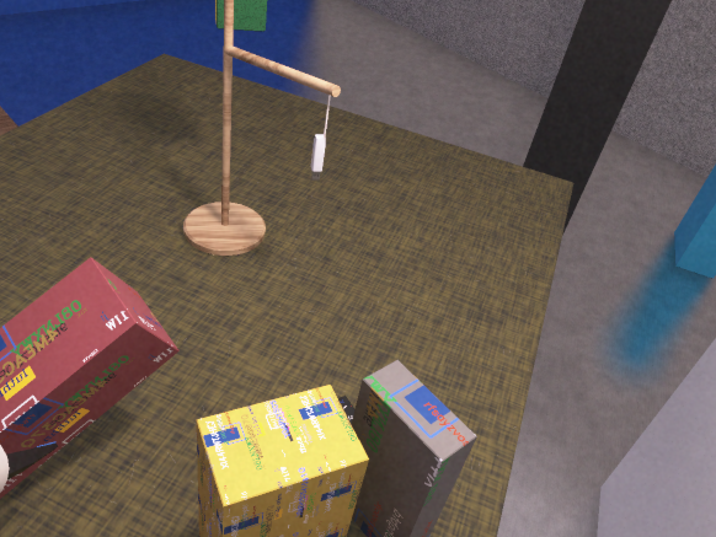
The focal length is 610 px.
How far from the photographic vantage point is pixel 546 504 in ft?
4.809

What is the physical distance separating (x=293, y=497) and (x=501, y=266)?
0.568 m

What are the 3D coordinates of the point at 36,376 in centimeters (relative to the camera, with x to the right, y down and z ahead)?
(-23.6, 7.9, 44.5)

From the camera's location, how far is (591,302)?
2079 mm

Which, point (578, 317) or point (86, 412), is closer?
point (86, 412)

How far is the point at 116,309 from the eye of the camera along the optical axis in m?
0.457

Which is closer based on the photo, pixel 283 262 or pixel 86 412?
pixel 86 412

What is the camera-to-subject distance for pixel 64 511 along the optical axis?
517 mm

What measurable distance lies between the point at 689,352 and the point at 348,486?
1880 mm

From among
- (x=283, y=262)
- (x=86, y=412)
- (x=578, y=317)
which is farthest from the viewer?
(x=578, y=317)

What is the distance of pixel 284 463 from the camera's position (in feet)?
1.271

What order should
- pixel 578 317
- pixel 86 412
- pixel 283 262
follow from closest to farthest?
pixel 86 412, pixel 283 262, pixel 578 317

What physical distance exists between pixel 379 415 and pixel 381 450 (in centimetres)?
3.3

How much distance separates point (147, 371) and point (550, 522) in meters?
1.224

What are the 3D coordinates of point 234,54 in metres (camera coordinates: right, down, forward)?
(-0.134, -0.233, 0.667)

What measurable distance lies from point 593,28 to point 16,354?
4.373 ft

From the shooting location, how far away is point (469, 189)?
102.7cm

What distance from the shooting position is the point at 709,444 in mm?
1049

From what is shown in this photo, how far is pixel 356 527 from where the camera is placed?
548mm

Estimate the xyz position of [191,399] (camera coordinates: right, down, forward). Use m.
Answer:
(-0.170, 0.135, 0.624)

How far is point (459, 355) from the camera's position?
731 millimetres

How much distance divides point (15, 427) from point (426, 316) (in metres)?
0.477
